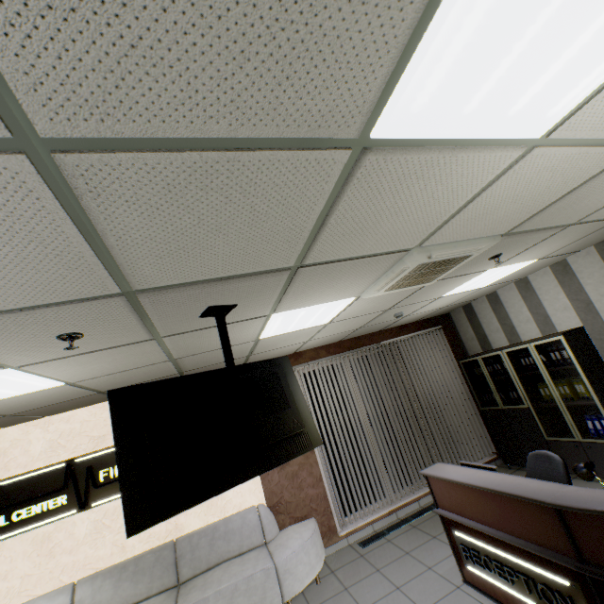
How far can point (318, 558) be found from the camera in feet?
14.1

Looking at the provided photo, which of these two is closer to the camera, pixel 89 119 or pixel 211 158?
pixel 89 119

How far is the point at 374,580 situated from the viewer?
12.9ft

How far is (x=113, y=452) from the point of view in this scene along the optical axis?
15.1ft

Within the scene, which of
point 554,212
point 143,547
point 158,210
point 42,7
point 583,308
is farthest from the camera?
point 583,308

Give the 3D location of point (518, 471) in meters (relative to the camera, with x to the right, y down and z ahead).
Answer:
(4.08, 3.19, 5.69)

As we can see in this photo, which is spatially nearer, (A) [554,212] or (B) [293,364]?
(A) [554,212]

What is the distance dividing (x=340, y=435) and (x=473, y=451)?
9.30 feet

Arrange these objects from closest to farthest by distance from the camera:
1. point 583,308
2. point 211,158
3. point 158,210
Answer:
1. point 211,158
2. point 158,210
3. point 583,308

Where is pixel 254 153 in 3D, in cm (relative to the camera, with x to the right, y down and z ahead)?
(-16, -50, 102)

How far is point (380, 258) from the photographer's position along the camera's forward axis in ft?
7.68

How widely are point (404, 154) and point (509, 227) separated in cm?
187

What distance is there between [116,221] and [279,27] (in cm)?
84

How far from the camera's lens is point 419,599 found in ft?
11.2

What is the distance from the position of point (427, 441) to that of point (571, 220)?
15.2 ft

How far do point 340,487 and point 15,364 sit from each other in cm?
491

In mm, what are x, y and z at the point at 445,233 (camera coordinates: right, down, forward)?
(1075, -511, 2256)

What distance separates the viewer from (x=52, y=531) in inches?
163

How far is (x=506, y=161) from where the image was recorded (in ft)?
5.09

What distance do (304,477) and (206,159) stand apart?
18.0ft

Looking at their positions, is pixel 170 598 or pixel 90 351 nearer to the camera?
pixel 90 351

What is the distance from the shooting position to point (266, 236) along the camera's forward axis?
1.55m

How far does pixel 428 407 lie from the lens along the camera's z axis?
6148 millimetres
